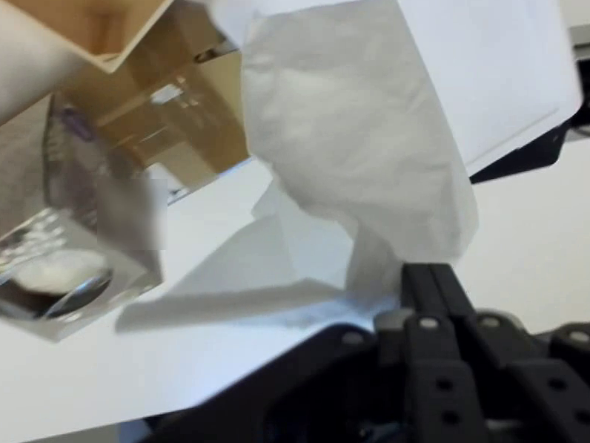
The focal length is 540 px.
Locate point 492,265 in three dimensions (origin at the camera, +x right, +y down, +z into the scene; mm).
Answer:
(313, 69, 842)

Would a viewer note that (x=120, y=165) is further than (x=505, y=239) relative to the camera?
No

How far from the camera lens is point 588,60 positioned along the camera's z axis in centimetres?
55.7

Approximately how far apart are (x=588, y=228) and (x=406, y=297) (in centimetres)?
78.7

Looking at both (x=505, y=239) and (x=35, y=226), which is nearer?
(x=35, y=226)

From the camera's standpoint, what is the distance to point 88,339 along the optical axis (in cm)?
77.9

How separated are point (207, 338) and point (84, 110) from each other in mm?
468

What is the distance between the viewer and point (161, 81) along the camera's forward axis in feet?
1.451

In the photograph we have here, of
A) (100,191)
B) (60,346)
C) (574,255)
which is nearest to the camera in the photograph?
(100,191)

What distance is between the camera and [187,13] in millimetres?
434

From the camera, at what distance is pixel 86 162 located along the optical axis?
0.414 meters

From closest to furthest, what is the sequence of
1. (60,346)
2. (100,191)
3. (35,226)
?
1. (35,226)
2. (100,191)
3. (60,346)

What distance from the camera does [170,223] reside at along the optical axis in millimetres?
640

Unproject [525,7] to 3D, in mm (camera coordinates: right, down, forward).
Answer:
(174, -161, 406)

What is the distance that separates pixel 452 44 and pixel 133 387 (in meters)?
0.742

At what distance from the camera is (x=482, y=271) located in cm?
85.2

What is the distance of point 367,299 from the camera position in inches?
7.04

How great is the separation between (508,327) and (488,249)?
0.727 m

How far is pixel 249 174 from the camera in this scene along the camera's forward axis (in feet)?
1.985

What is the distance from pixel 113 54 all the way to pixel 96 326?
0.456 metres

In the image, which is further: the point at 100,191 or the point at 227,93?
the point at 227,93

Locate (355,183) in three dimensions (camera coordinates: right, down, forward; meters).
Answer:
(0.020, -0.013, 0.180)

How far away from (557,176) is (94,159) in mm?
577
